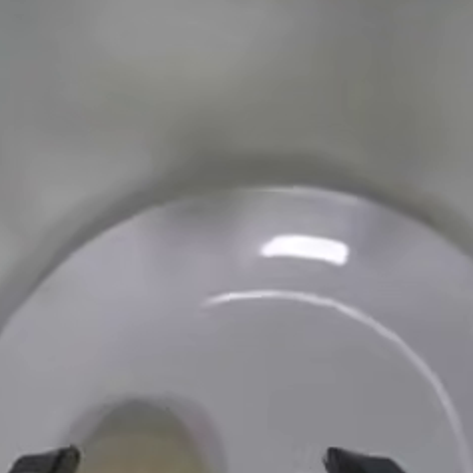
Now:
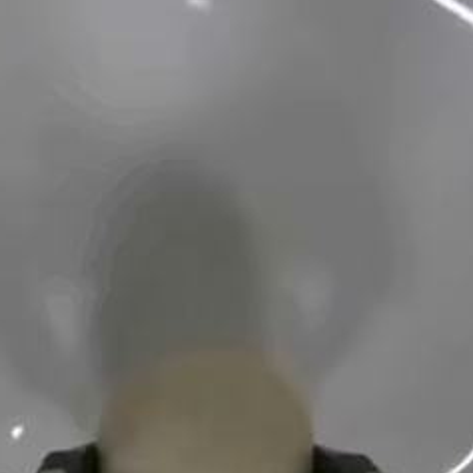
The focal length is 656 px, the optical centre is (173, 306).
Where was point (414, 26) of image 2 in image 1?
[472, 349]
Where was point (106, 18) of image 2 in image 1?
[240, 340]
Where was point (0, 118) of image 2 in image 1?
[159, 411]
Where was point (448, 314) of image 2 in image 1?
out of view
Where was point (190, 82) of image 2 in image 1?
[299, 387]
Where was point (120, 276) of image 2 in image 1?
out of view
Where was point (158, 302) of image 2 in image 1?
out of view
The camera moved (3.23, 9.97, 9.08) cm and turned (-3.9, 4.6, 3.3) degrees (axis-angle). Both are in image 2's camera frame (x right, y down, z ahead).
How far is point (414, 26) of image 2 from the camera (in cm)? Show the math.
In image 1: (472, 349)
Lens distortion: small
With the camera's turn undone = (472, 349) rotated by (3.9, -4.6, -3.3) degrees = (411, 288)
Parallax in y = 288 − 26 = 262 px
Pixels from centre = 288 − 306 = -18 px
Depth = (focal length × move down − pixels from centre × move ahead) ÷ parallax = (656 × 9.97 − (-18) × 9.08) ÷ 262 = (6540.32 − (-163.44)) ÷ 262 = 6703.76 ÷ 262 = 25.6 cm
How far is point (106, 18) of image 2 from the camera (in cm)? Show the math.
In image 1: (240, 340)
Lens distortion: small
With the camera's turn undone = (240, 340) rotated by (3.9, -4.6, -3.3) degrees = (188, 293)
Parallax in y = 293 − 18 = 275 px
Pixels from centre = 293 − 306 = -13 px
Depth = (focal length × move down − pixels from centre × move ahead) ÷ parallax = (656 × 9.97 − (-13) × 9.08) ÷ 275 = (6540.32 − (-118.04)) ÷ 275 = 6658.36 ÷ 275 = 24.2 cm
